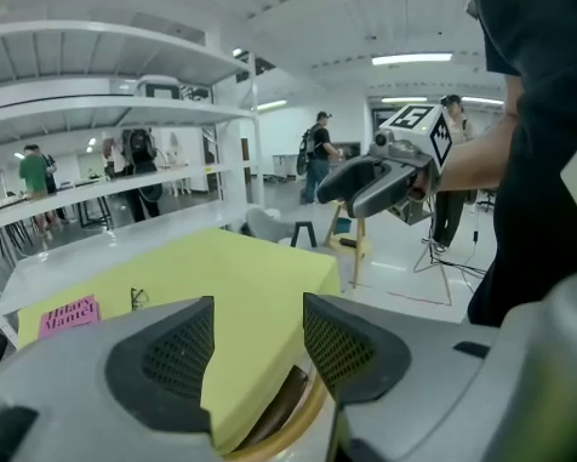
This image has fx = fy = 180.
I want to know how far the point at (369, 63) is from the camera.
Roughly 248.1 cm.
The point at (177, 233) closer than the point at (285, 55)? Yes or no?
Yes.
Could you estimate how far the point at (228, 237) is from the camera?
That's 71.8 cm.
